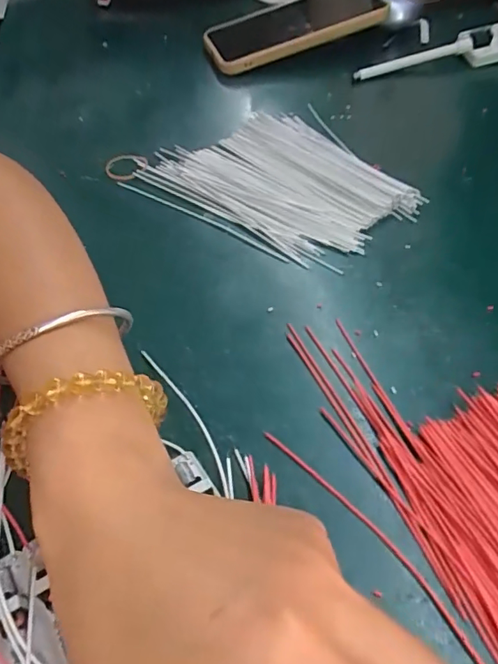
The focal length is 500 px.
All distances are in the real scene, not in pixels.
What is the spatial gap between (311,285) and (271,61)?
0.814 feet

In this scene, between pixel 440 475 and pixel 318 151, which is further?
pixel 318 151

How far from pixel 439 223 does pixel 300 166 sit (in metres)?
0.107

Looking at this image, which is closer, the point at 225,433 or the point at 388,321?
the point at 225,433

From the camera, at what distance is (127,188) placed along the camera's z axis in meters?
0.354

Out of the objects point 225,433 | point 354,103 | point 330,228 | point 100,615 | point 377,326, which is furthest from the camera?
point 354,103

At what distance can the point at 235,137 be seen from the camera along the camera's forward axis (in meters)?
0.386

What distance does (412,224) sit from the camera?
303 millimetres

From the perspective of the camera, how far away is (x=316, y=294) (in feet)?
0.904

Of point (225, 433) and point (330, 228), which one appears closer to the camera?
point (225, 433)

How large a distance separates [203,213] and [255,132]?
0.333 feet

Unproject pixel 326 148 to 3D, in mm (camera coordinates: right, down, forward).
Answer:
(56, -132, 360)

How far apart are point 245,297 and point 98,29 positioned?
67.5cm

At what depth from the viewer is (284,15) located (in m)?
0.441

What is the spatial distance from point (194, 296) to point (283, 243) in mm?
66

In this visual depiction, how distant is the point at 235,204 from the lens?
334 millimetres

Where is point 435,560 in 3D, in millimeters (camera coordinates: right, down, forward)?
(70, 86, 188)

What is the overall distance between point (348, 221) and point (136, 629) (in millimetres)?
251

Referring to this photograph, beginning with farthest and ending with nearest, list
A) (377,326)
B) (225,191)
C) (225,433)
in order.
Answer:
(225,191) > (377,326) > (225,433)

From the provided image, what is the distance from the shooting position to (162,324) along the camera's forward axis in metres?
0.276

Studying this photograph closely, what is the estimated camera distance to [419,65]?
411mm

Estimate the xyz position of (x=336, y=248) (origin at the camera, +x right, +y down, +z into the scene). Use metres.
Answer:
(0.052, -0.050, 0.298)

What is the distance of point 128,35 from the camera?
702 millimetres
